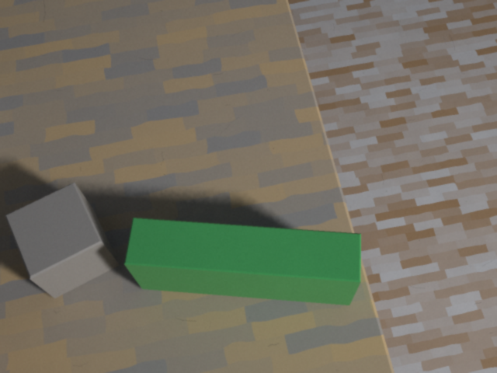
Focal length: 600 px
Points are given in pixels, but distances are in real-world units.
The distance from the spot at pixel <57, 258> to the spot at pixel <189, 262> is 79 millimeters.
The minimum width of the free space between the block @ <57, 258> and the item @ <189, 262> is 17 millimeters.
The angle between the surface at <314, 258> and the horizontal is 0 degrees.
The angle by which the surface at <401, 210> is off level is 0 degrees.
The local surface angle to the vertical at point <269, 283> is 0 degrees.
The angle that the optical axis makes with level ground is 65 degrees.
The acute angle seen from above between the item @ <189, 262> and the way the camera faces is 81 degrees.
